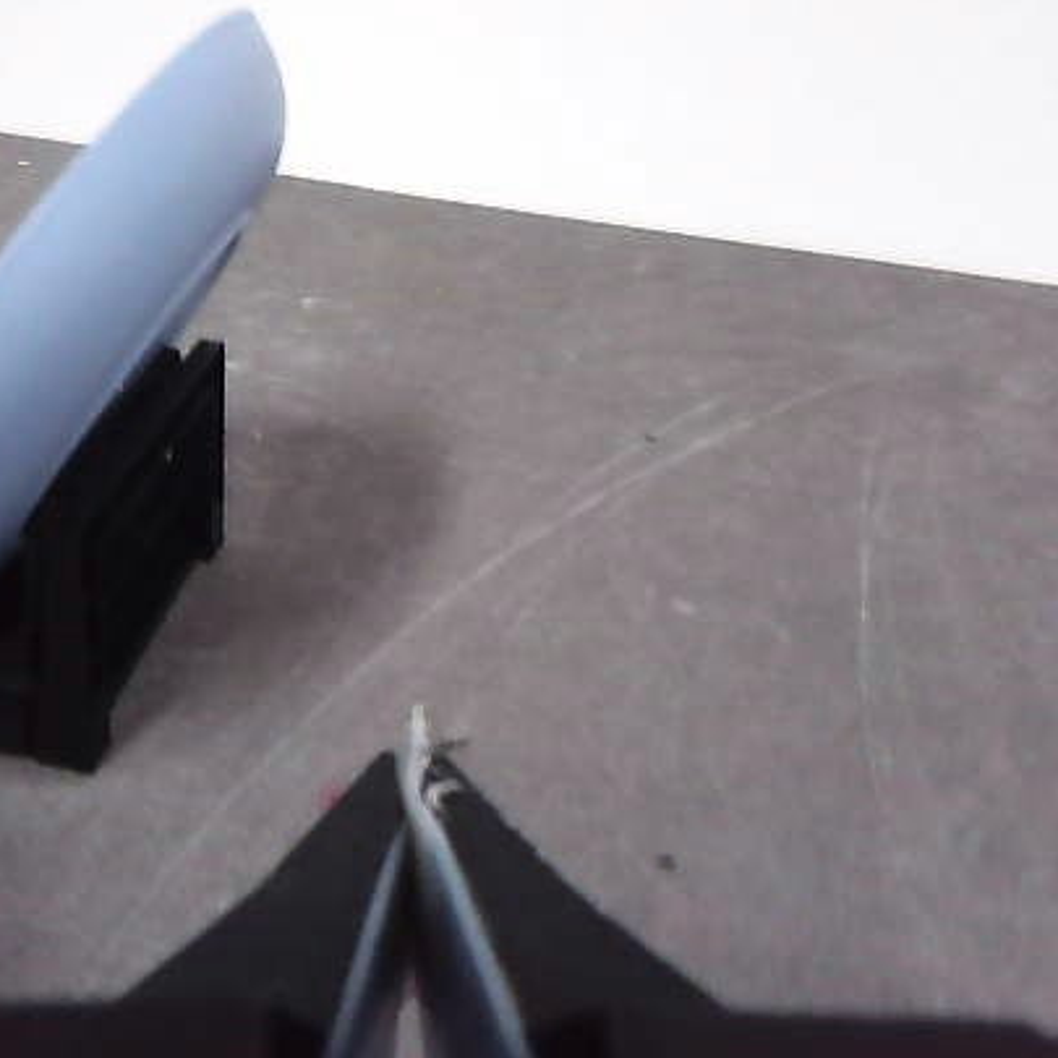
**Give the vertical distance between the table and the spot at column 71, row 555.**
7.2 cm.

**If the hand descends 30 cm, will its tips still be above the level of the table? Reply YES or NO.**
NO.

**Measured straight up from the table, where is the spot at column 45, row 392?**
12.2 cm.

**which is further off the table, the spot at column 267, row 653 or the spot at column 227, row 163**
The spot at column 227, row 163.

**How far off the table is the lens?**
23.5 cm.

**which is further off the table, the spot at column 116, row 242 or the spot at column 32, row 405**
The spot at column 116, row 242.

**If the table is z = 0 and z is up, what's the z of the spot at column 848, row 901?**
0.0 cm.

